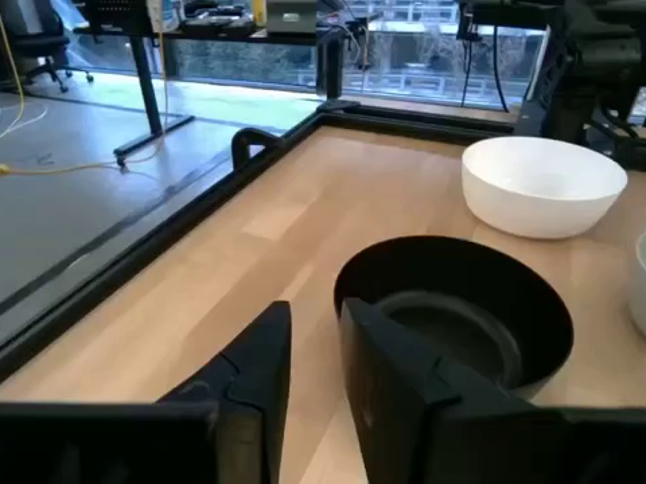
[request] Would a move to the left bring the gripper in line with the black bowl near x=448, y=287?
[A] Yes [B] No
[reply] B
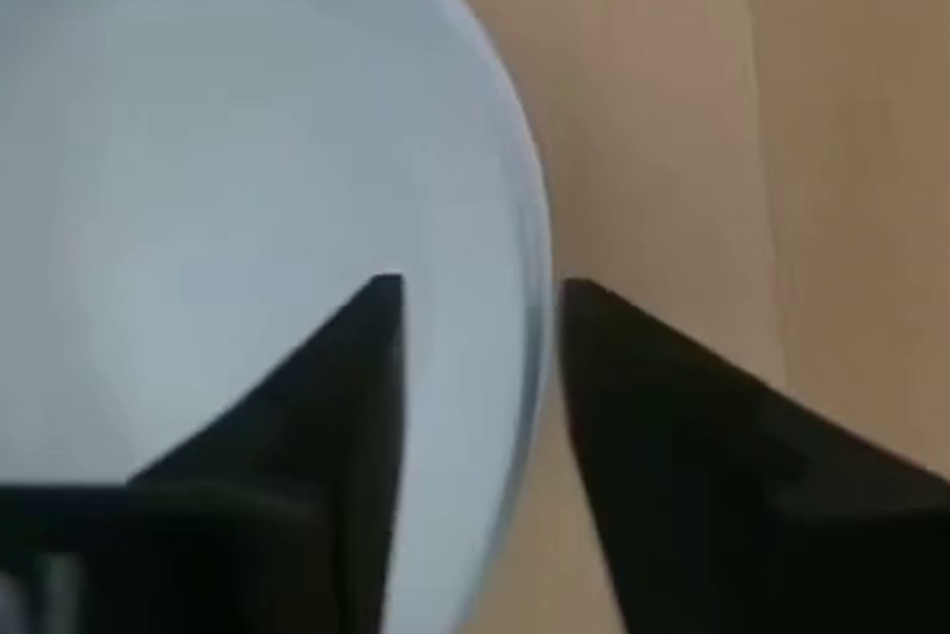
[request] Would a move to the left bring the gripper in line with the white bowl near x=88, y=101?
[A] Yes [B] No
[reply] A
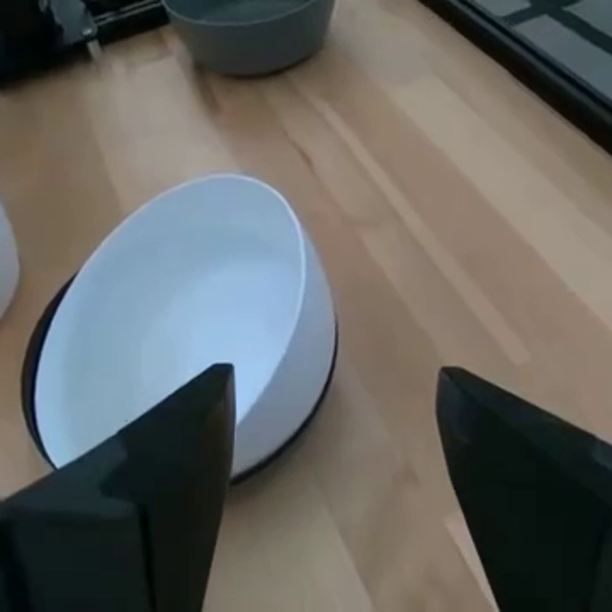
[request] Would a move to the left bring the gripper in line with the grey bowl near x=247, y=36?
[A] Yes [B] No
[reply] A
